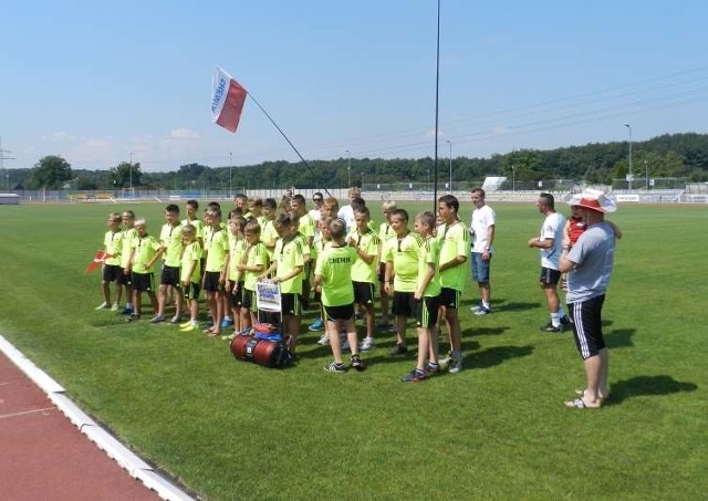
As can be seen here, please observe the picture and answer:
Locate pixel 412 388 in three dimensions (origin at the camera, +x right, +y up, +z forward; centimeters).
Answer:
(60, -144, 693)

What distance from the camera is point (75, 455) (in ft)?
17.5

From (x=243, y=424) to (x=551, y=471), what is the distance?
265 centimetres

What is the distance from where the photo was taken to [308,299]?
11.3 meters

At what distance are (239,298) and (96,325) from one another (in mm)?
2714

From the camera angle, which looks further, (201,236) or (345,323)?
(201,236)

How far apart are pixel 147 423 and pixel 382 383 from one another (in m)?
2.45

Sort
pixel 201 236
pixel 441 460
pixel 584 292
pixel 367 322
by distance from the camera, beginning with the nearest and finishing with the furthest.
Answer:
pixel 441 460
pixel 584 292
pixel 367 322
pixel 201 236

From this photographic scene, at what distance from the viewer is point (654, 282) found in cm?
1384

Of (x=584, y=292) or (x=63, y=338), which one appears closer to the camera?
(x=584, y=292)

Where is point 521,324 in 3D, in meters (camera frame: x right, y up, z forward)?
(2.51, -1.11, 9.98)

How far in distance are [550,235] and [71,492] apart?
6.88 m

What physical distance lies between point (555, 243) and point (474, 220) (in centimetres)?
191

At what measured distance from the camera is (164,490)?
15.0 ft

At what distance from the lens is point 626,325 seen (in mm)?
9727

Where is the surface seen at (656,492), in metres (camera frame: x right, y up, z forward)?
(2.05, -1.64, 4.52)

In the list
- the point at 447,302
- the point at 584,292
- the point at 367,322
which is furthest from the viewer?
the point at 367,322

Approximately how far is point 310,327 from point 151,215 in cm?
4238

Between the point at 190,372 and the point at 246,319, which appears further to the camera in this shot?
the point at 246,319

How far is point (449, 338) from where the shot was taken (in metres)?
8.37

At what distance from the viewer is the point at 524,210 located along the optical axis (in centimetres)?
5212

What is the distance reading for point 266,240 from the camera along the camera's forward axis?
32.7 feet

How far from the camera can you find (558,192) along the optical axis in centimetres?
7912
